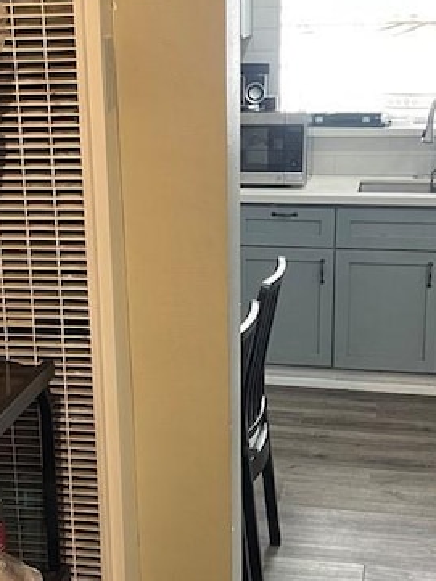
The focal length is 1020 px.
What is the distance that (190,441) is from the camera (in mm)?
2026

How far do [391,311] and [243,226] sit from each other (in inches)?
29.6

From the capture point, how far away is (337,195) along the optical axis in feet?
14.6

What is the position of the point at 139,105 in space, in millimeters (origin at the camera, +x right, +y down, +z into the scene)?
(-146, -342, 1882)

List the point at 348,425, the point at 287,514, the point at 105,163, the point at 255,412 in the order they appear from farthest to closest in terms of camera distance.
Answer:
the point at 348,425, the point at 287,514, the point at 255,412, the point at 105,163

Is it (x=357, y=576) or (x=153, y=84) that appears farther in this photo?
(x=357, y=576)

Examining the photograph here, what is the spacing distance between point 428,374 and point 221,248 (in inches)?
112

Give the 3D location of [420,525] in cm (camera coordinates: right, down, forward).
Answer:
(68, 79, 342)

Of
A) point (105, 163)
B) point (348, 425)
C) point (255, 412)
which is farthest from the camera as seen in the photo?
point (348, 425)

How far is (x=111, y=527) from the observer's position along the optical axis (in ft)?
6.34

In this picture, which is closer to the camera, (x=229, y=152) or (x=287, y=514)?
(x=229, y=152)

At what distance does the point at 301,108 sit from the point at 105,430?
3.46 metres

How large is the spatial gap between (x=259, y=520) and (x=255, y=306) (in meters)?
0.97

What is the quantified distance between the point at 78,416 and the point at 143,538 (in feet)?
1.19

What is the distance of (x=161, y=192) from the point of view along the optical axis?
192 cm

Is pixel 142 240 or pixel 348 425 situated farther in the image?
pixel 348 425

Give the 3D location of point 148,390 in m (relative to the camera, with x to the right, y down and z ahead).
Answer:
(-0.14, 0.20, 2.02)

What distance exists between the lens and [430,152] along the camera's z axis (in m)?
4.92

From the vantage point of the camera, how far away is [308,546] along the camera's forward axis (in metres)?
3.27

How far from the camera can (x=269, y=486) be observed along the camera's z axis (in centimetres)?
323

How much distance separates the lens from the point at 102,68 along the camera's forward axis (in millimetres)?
1771

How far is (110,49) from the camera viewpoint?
1.84 meters

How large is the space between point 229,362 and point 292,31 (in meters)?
3.37
